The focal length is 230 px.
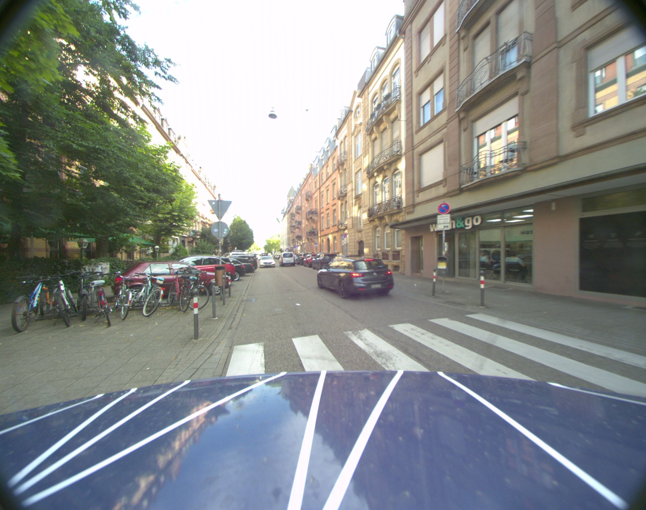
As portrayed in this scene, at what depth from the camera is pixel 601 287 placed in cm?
607

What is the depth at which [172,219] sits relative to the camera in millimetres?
17400

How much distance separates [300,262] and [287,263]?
2.95m

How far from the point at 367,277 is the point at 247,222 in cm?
6619

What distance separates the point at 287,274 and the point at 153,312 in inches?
539

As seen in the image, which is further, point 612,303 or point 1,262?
point 1,262

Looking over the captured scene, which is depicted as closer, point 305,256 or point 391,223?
point 391,223

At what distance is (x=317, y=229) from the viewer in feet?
121

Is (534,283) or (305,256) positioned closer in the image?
(534,283)

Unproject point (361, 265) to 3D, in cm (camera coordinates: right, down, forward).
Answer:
(119, 24, 723)

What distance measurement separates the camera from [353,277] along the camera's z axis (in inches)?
277

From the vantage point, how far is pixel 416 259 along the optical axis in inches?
548

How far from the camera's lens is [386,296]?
710 centimetres

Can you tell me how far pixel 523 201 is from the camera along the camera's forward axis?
685cm

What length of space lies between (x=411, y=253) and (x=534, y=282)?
21.7 feet

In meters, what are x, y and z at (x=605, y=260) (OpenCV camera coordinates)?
(7.35, 0.07, 5.93)

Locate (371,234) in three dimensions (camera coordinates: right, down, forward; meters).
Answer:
(3.97, -1.90, 18.92)

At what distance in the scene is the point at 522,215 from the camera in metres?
9.01

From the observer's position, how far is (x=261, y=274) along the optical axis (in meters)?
19.9

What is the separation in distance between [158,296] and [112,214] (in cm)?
382

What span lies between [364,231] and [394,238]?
176 inches

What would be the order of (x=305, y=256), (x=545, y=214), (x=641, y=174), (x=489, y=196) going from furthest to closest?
(x=305, y=256) > (x=489, y=196) > (x=545, y=214) > (x=641, y=174)

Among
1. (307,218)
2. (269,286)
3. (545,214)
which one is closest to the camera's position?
(545,214)
